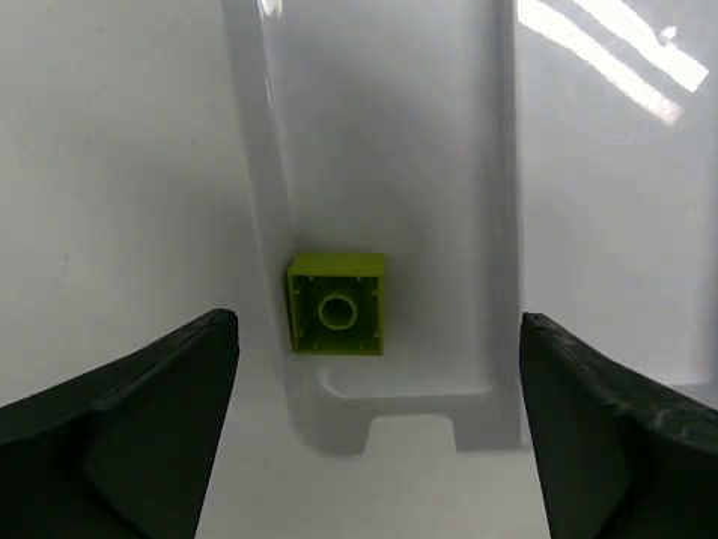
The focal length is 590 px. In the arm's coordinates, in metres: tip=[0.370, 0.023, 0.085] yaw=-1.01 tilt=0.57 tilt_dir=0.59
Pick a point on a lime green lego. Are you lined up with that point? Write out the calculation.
Lime green lego: at (336, 289)
Where the gripper would land: (386, 251)
Offset right in the image: about -0.017 m
Offset up in the image: about -0.010 m
Image right, in the arm's axes = (cos(yaw), sin(yaw)) = (cos(-1.01), sin(-1.01)) = (0.532, -0.847)
Image up, in the arm's axes = (-sin(yaw), cos(yaw)) = (0.847, 0.532)
Move = offset right * image right + offset up * image up = -0.017 * (0.532, -0.847) + (-0.010) * (0.847, 0.532) = (-0.018, 0.009) m
New position = tip + move = (0.370, 0.023) + (-0.018, 0.009) = (0.352, 0.032) m
Length of the move = sqrt((-0.018)^2 + 0.009^2) = 0.02012 m
Lined up (within 0.02 m)? 0.02012 >= 0.02, so no
